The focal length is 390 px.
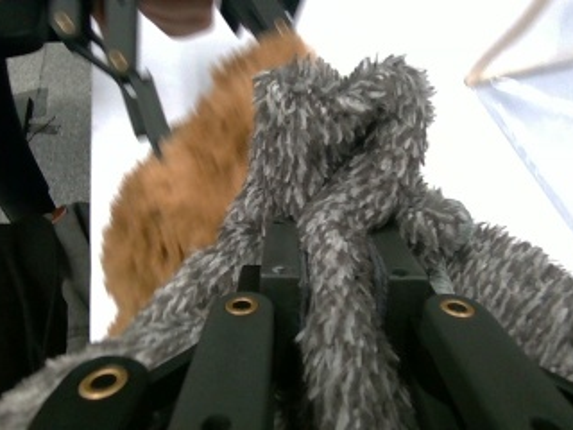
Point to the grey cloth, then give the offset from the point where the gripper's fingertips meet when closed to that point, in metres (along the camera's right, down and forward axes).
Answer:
(339, 135), offset (0.003, -0.027, -0.020)

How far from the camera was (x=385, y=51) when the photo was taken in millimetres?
341

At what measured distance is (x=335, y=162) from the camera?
9.6 cm

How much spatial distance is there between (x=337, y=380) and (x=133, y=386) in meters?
0.033

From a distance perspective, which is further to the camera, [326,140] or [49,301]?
[49,301]

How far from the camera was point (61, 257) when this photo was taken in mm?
351

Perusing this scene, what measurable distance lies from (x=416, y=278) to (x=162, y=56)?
34.1cm

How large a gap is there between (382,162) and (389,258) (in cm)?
2.4

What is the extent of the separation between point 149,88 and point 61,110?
138.9 cm

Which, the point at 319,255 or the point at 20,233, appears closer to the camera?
the point at 319,255

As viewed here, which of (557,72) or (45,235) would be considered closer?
(557,72)

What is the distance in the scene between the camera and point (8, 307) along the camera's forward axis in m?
0.285

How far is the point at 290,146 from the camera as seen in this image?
0.301 feet

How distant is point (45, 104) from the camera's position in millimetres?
1328

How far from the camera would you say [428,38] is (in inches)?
13.71

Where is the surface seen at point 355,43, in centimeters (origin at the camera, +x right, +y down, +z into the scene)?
(6.2, -15.3, 34.7)

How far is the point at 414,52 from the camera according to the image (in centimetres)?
33.9

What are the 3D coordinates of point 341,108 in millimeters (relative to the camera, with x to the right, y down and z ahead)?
(13, -25, 91)
